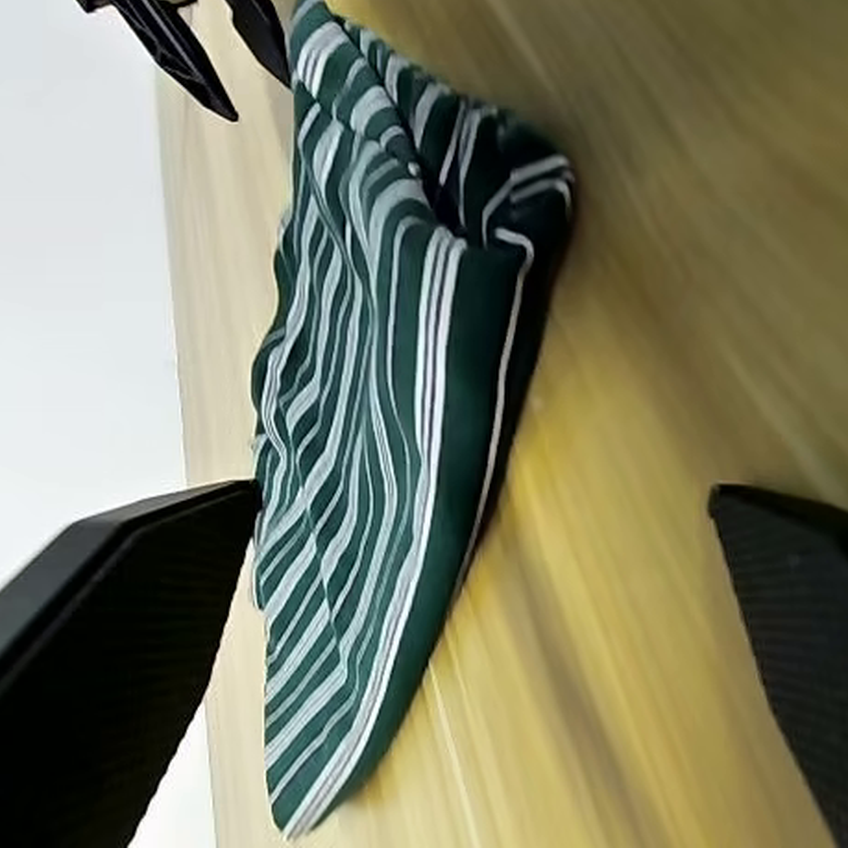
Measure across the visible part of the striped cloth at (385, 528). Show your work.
Actual size ≈ 24.7 cm
Opposite edges: (358, 787), (434, 82)
Apparent size = √((434 - 358)² + (787 - 82)²) = 709 px
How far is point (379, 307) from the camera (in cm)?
17.1
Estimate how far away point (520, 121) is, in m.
0.145
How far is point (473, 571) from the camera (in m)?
0.164
